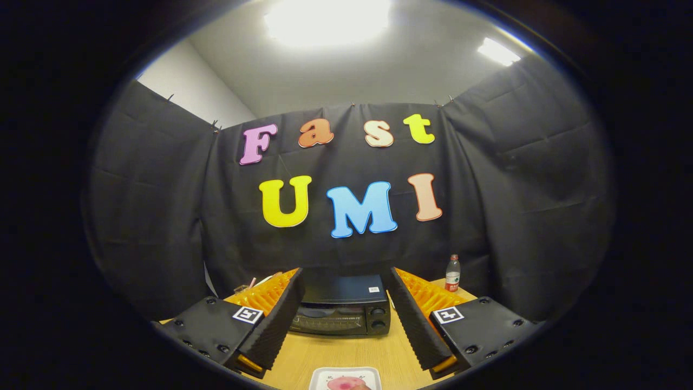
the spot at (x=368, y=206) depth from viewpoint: 36.1 inches
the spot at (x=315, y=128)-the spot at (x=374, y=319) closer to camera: The spot at (x=374, y=319)
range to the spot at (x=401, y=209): 36.1 inches
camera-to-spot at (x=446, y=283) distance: 21.6 inches
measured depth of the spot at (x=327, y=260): 33.0 inches
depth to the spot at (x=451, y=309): 2.4 inches
